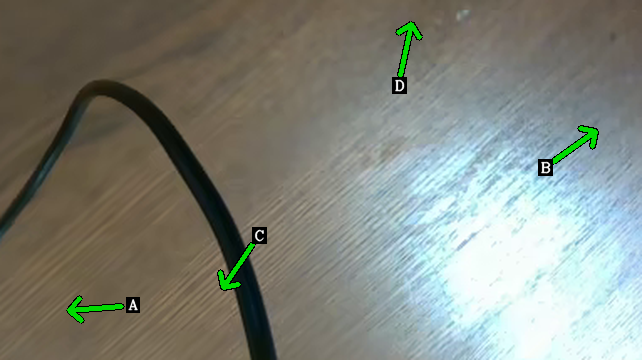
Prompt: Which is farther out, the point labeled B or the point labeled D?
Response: point labeled B

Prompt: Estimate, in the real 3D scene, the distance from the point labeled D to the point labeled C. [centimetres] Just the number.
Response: 14.5

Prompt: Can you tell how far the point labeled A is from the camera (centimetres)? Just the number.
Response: 22.2

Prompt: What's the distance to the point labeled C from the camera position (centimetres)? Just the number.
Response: 24.2

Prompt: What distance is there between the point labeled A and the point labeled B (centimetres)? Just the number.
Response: 26.9

